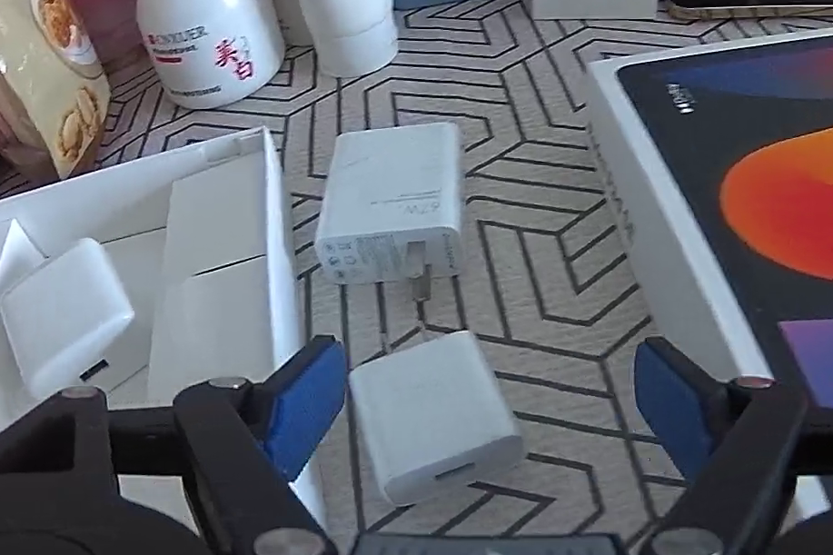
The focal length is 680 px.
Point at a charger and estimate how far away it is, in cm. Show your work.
Pixel: (392, 189)
Endpoints: (323, 204), (463, 202)
Size in pixels = √((463 − 323)² + (204 − 202)²) = 140 px
Actual size ≈ 5.3 cm
Distance from the camera = focal length × actual size ÷ size in pixels = 680 × 5.3 ÷ 140 = 25.7 cm
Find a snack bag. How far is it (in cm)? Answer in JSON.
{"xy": [34, 82], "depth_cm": 26.1}
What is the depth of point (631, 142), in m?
0.236
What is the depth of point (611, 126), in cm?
25.2
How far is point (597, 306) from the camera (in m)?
0.238
